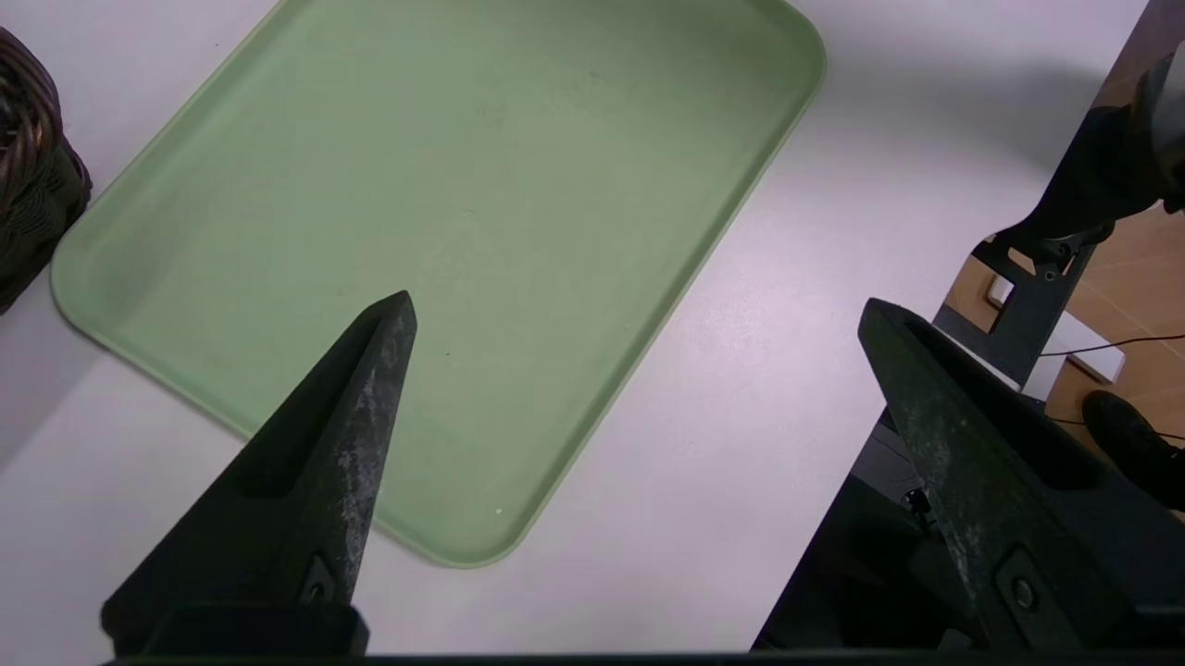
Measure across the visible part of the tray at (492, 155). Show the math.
Physical size ≈ 27.4 cm
Edge pixels: (244, 42), (664, 318)
Size in pixels = sqrt((664 - 244)^2 + (318 - 42)^2) = 503 px
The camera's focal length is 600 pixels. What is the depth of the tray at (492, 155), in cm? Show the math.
Depth = focal length * physical size / size in pixels = 600 * 27.4 / 503 = 32.7 cm
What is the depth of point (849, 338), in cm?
35.9
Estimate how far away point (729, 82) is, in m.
0.365
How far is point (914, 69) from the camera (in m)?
0.388
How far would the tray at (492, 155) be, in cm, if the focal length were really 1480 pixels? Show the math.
Depth = focal length * physical size / size in pixels = 1480 * 27.4 / 503 = 80.6 cm
